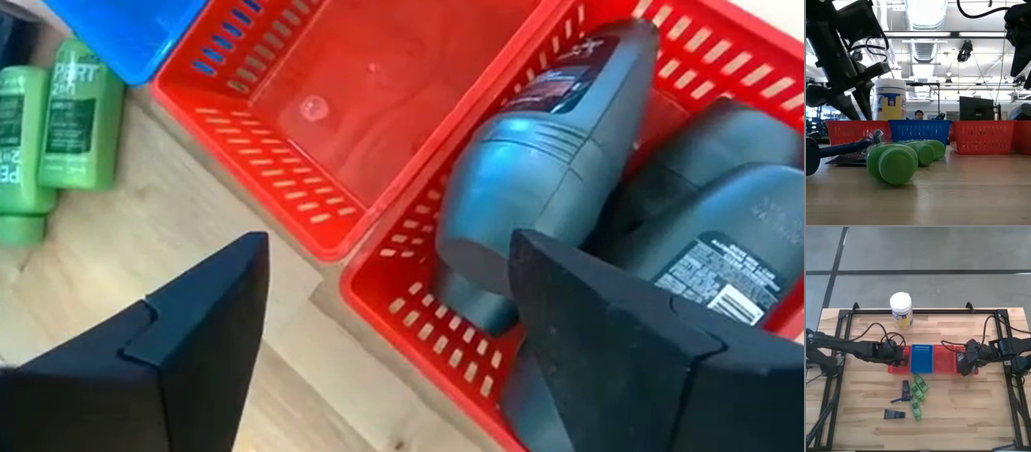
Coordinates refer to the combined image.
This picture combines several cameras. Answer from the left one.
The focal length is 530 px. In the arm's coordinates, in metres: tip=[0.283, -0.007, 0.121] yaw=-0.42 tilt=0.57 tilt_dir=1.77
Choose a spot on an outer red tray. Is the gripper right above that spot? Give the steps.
Outer red tray: pixel (744, 59)
Where the gripper would land: (443, 251)
Gap right in the image ≈ 0.091 m
Gap up in the image ≈ 0.060 m
Image right, in the arm's axes = (cos(yaw), sin(yaw)) = (cos(-0.42), sin(-0.42)) = (0.913, -0.408)
Image up, in the arm's axes = (-sin(yaw), cos(yaw)) = (0.408, 0.913)
Move = gap right × image right + gap up × image up = 0.091 × (0.913, -0.408) + 0.060 × (0.408, 0.913) = (0.108, 0.018) m
New position = tip + move = (0.283, -0.007) + (0.108, 0.018) = (0.391, 0.011) m
Length of the move = √(0.108² + 0.018²) = 0.109 m
Lined up (within 0.02 m)? 0.109 ≥ 0.02, so no
